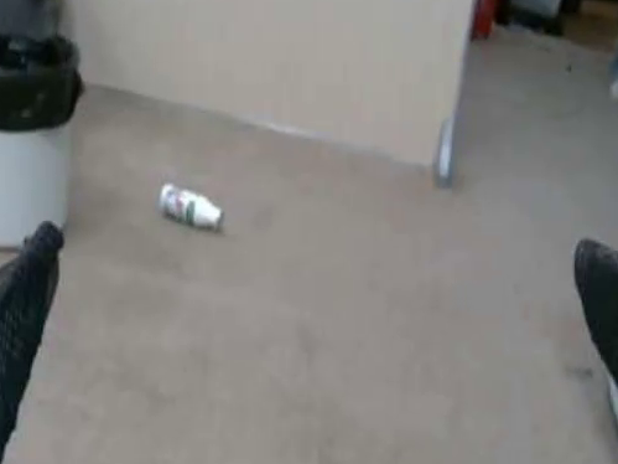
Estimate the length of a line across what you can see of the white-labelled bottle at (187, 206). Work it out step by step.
Physical span: about 14.1 cm
Endpoints: (159, 198), (221, 217)
Span in pixels = sqrt((221 - 159)^2 + (217 - 198)^2) = 65 px
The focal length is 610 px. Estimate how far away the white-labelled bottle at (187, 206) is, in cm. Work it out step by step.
Depth = focal length * physical span / span in pixels = 610 * 14.1 / 65 = 132.3 cm
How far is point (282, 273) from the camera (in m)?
1.217
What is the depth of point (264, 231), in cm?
135.0
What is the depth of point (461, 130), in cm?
217.3
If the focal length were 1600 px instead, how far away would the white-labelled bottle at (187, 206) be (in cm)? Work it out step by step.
Depth = focal length * physical span / span in pixels = 1600 * 14.1 / 65 = 347.1 cm
